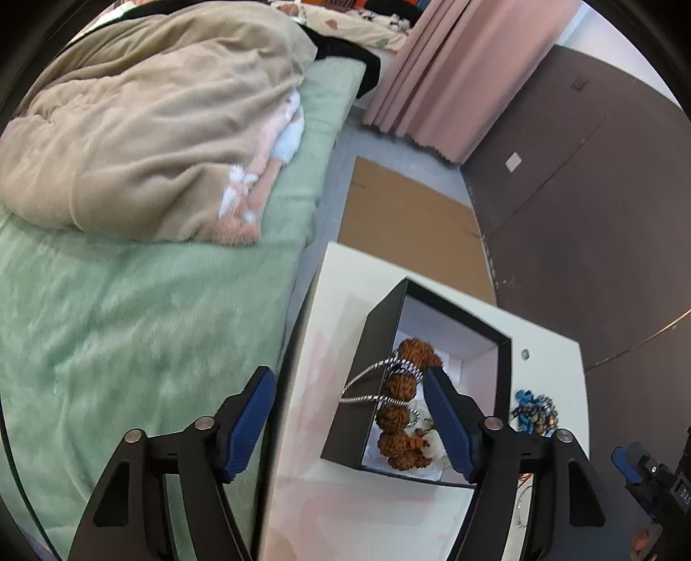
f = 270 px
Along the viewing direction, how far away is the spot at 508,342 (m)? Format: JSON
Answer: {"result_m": 0.175}
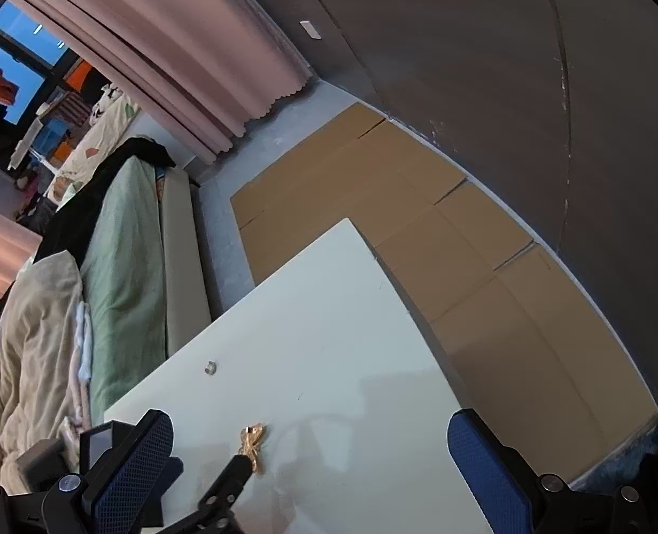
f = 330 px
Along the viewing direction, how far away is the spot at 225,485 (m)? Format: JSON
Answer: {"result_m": 0.164}
